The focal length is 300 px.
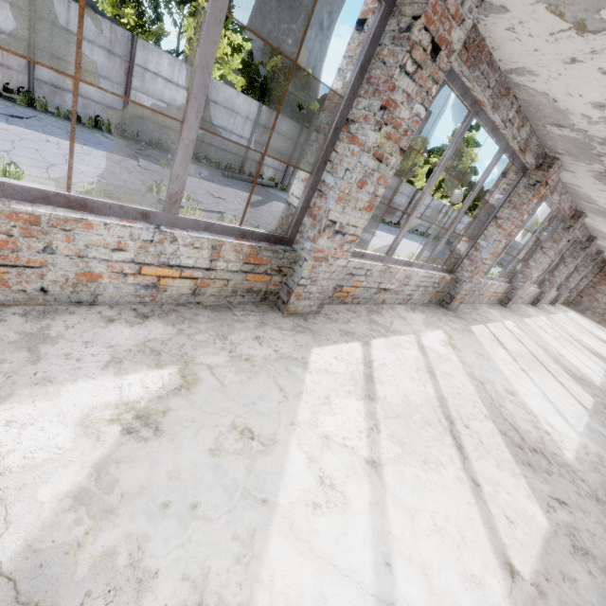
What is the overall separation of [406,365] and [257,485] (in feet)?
8.10

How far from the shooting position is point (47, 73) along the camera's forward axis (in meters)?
11.3

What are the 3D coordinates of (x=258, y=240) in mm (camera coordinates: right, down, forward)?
(-439, -618, 3020)

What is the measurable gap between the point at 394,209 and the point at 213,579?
29699 millimetres

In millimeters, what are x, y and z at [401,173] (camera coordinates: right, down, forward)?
(9991, -13177, 30891)

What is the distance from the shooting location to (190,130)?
212cm

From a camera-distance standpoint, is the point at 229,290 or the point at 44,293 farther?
the point at 229,290

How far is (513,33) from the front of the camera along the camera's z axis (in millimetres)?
2691

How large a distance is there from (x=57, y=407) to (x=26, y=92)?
594 inches

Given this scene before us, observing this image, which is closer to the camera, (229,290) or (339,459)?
(339,459)

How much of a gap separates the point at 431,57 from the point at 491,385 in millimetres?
3879

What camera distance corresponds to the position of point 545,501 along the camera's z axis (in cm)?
260

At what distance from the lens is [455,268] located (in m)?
6.26

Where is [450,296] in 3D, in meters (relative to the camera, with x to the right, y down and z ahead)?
(3.13, -0.13, 6.43)

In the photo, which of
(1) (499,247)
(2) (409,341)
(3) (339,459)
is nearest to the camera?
(3) (339,459)

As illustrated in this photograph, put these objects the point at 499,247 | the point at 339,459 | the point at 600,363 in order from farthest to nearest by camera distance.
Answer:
the point at 600,363 → the point at 499,247 → the point at 339,459

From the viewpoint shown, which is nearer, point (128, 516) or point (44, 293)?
point (128, 516)

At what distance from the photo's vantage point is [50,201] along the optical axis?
192 cm

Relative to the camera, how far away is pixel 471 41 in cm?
289

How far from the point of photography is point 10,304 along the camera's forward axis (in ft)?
6.66

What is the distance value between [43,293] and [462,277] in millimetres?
6589

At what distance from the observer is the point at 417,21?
7.45ft

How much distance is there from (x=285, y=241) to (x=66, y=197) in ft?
6.05
